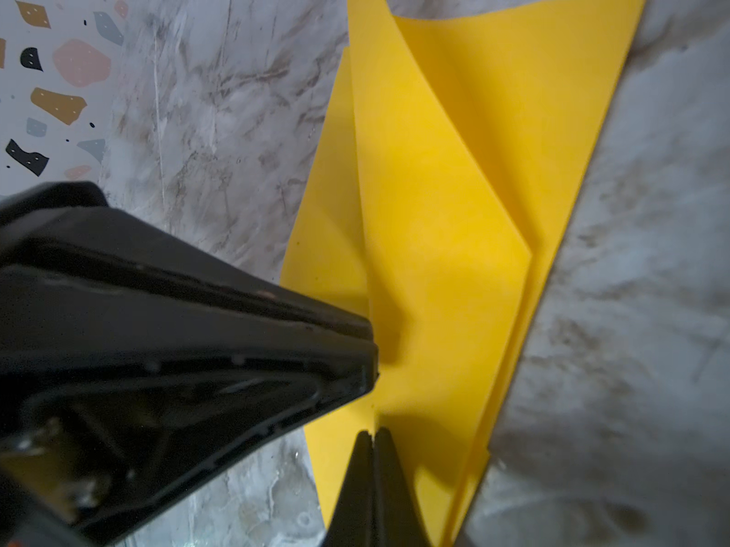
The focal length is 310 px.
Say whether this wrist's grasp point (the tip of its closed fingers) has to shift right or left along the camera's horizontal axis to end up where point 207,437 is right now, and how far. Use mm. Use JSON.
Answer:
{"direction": "left", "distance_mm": 43}

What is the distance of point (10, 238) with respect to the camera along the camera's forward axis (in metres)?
0.067

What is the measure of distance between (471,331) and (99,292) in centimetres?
8.2

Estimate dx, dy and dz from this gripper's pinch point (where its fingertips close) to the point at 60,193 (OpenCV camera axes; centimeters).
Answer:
(-9.5, -7.3, 0.2)

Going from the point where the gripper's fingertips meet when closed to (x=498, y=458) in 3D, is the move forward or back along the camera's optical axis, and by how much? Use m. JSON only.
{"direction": "back", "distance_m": 0.019}

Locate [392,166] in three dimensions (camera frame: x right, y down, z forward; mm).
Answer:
(8, -30, 92)

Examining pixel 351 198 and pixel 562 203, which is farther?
pixel 351 198

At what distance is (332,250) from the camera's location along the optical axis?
118 millimetres

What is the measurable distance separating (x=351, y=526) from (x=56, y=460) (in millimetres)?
62

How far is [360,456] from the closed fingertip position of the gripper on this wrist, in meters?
0.016

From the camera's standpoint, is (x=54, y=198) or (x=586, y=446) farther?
(x=54, y=198)

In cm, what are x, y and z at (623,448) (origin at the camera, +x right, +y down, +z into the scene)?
(5.2, 3.3, 6.0)

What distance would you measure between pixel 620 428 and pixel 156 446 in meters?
0.109

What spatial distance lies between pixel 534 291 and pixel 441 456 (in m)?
0.047

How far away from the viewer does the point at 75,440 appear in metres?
0.068

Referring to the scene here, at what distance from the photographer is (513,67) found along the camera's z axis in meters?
0.075

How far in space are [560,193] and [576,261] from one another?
0.015 m

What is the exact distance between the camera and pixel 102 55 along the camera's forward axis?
1.490 ft

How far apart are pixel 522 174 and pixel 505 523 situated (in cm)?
7.9

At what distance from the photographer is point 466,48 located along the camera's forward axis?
8.4cm

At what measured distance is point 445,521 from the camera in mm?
81

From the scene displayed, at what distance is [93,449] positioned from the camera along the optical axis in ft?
0.233

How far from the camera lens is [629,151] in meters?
0.062

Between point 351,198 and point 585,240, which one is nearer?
point 585,240

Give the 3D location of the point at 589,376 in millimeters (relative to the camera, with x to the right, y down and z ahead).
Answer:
(48, 21, 64)
